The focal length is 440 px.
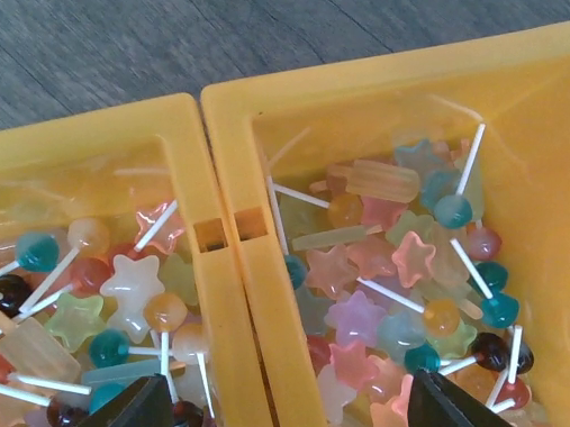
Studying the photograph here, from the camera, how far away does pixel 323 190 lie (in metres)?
0.179

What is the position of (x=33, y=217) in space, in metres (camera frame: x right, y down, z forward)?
(-0.087, 0.001, 0.152)

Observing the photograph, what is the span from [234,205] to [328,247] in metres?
0.075

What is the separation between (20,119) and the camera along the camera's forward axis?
0.177m

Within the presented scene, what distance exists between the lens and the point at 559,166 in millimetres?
145

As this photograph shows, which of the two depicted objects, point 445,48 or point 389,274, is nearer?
point 445,48

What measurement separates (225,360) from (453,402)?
0.049m

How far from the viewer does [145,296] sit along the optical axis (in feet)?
0.514

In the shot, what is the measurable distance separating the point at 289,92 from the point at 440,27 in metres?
0.134

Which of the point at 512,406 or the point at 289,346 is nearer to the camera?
the point at 289,346

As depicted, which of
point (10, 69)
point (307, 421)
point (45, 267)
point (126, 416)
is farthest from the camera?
point (10, 69)

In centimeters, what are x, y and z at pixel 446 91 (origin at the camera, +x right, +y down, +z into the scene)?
(4.5, -3.4, 12.4)

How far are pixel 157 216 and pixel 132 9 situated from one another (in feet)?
0.301

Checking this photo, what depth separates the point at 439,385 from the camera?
0.263 feet

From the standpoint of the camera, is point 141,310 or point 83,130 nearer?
point 83,130

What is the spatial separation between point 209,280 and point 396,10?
16.5 cm

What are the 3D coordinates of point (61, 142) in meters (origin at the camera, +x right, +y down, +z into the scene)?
(-0.051, -0.016, 0.101)

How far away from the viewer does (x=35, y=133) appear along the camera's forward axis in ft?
0.329

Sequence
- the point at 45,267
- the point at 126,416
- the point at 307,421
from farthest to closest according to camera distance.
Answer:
the point at 45,267 > the point at 307,421 > the point at 126,416

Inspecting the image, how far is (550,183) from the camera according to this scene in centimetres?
15.0

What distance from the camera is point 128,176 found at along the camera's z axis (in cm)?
13.3

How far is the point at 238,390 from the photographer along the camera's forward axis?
0.316 feet

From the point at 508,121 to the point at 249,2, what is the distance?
119 millimetres
